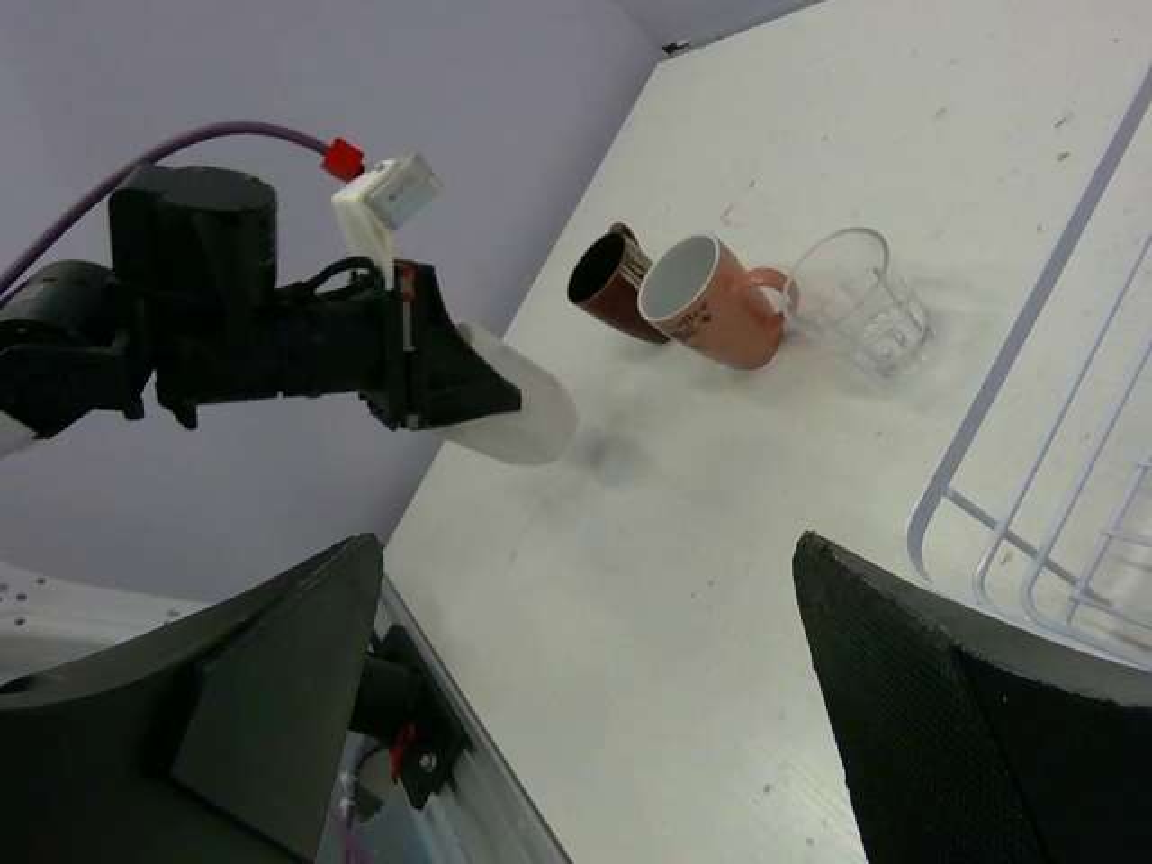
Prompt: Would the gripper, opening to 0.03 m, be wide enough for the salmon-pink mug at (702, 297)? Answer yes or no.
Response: no

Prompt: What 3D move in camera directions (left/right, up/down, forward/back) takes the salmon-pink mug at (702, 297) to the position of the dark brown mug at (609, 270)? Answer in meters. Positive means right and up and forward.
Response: [-0.053, 0.049, 0.134]

